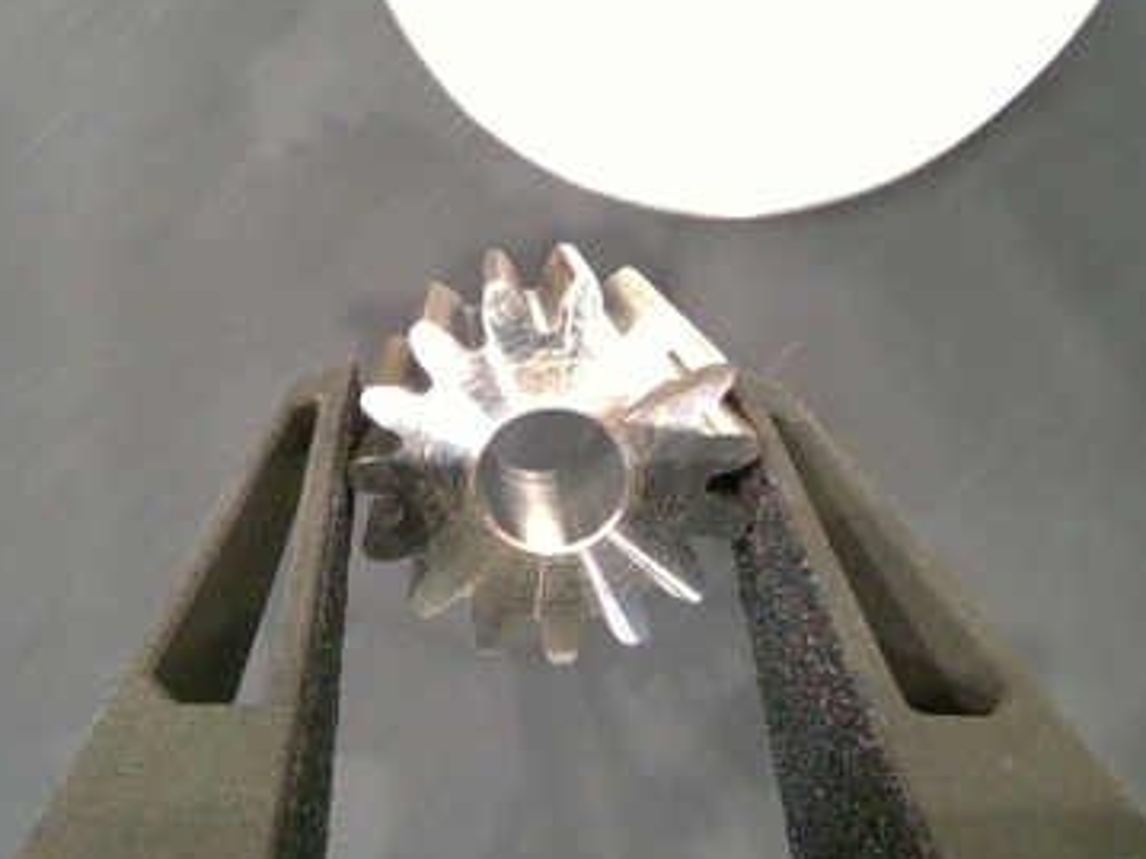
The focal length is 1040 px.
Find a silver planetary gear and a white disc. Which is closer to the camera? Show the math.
Silver planetary gear: at (566, 356), depth ≈ 10.6 cm
White disc: at (723, 68), depth ≈ 18.3 cm
Comparison: 10.6 < 18.3
Closer to the camera: silver planetary gear
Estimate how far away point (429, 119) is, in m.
0.190
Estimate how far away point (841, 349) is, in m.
0.196
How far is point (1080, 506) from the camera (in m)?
0.200
